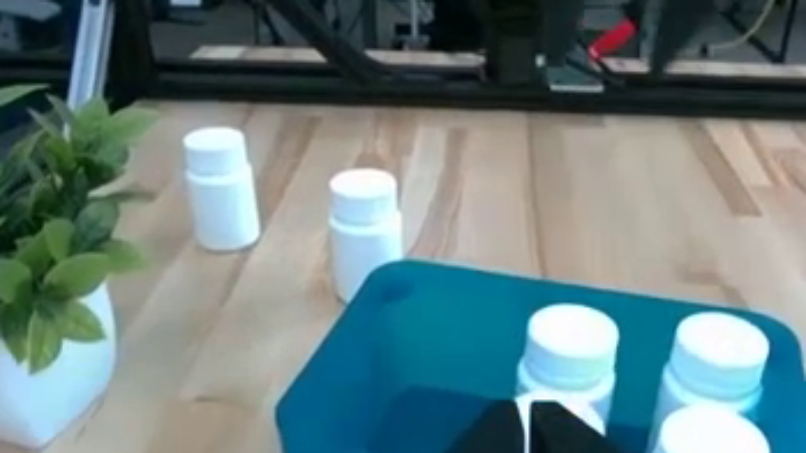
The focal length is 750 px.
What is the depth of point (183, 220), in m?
0.518
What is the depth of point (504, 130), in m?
0.672
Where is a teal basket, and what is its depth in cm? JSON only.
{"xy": [409, 366], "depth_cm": 35.5}
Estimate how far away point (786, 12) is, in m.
3.840
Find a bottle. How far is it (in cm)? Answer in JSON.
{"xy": [363, 188], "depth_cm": 40.5}
